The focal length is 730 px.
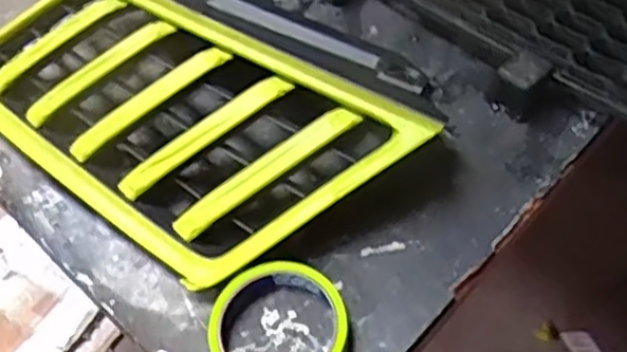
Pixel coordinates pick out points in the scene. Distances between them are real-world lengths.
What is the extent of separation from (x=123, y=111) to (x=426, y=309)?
11.19 inches

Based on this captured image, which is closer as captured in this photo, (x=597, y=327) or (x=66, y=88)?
(x=66, y=88)

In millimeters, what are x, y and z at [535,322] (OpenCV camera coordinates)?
(260, 172, 864)

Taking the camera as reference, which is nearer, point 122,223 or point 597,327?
point 122,223

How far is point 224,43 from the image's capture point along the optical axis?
1.891ft

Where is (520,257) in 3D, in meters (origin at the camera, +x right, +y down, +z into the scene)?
(0.235, 0.092, 0.837)

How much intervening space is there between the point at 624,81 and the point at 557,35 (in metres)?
0.072

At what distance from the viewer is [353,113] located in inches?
21.16

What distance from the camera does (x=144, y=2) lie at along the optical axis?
2.026 feet

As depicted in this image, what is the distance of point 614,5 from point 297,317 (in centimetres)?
37.8

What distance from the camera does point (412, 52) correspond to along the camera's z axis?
0.635 m

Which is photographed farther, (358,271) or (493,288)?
(493,288)

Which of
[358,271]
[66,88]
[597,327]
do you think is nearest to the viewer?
[358,271]

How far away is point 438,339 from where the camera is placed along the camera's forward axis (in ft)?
2.909

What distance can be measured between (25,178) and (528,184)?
396mm

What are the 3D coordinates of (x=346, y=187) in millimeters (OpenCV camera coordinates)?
(23, 8, 508)

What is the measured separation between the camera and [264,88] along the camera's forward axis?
0.569m

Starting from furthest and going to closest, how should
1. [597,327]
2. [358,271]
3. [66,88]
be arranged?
[597,327], [66,88], [358,271]

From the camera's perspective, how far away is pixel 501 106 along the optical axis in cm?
58.7

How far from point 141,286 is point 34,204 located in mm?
121

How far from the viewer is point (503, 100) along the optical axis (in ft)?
1.923

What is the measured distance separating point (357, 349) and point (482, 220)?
0.135 metres

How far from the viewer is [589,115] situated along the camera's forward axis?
22.49 inches
